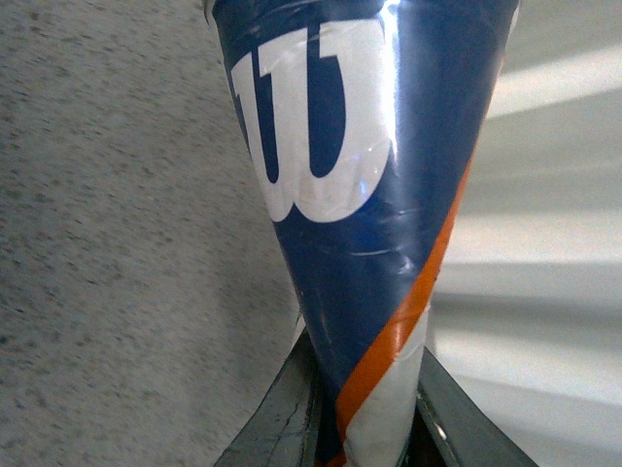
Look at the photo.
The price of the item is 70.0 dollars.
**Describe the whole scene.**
A shiny dark blue container with a large white W fills the middle of the view, and black gripper fingers are at the bottom. Behind it on the left is a speckled grey surface, and on the right is a pale, blurry area with soft bands of light and shadow.

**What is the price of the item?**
The price of the item is 70.0 dollars.

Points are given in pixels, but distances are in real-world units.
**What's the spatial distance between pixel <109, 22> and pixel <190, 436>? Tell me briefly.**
Just about 20.8 cm.

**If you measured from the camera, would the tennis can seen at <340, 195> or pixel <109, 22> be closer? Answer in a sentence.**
The nearer one is the tennis can seen at <340, 195>.

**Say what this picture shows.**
A dark blue container with a white letter W and orange and white bands is close to the camera, with black gripper fingers at its lower end.

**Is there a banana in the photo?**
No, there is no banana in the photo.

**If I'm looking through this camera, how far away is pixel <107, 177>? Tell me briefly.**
About 17.6 cm from the camera.

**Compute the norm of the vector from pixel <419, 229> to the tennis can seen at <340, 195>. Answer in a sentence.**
They're about 1.3 cm apart.

